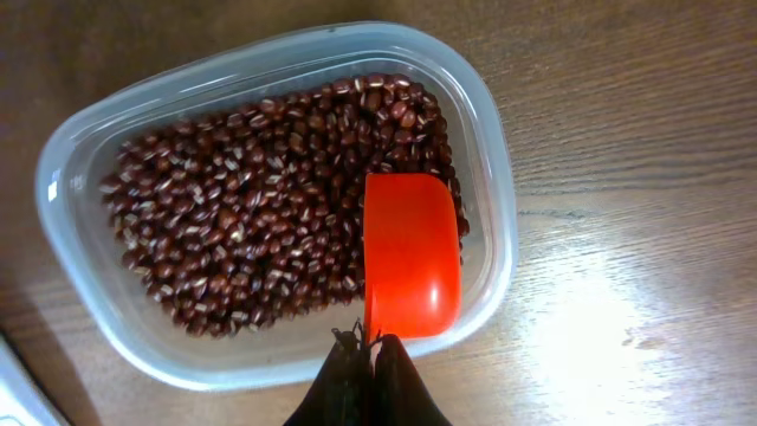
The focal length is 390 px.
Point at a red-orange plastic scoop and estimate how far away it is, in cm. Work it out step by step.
Location: (414, 290)
Edge pixels: (365, 256), (458, 254)
Size in the image = √((458 - 365)² + (256 - 254)²) = 93 px
Actual size ≈ 2.9 cm
Distance = focal length × actual size / size in the image = 390 × 2.9 / 93 = 12.2 cm
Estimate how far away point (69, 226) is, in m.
0.135
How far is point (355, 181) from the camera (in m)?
0.152
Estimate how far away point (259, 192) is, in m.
0.151
